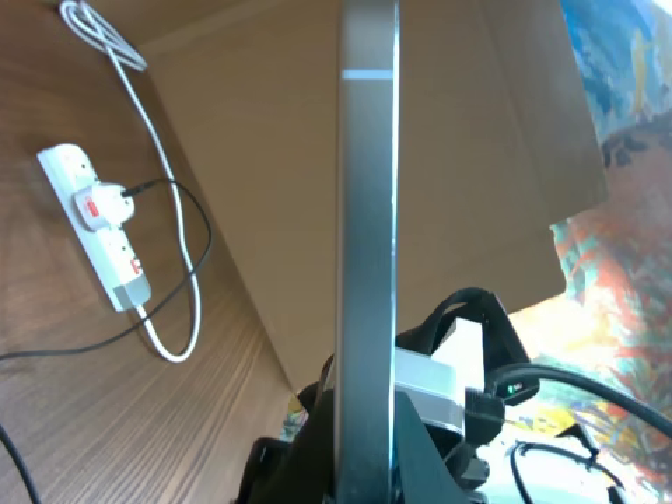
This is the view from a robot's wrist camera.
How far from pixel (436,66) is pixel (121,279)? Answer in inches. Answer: My estimate is 25.9 in.
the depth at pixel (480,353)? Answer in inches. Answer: It's roughly 6.2 in from the lens.
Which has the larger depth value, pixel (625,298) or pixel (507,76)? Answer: Farther: pixel (625,298)
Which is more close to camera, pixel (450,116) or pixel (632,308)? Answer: Pixel (450,116) is nearer.
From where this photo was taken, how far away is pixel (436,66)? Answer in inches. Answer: Roughly 33.5 in from the viewpoint.
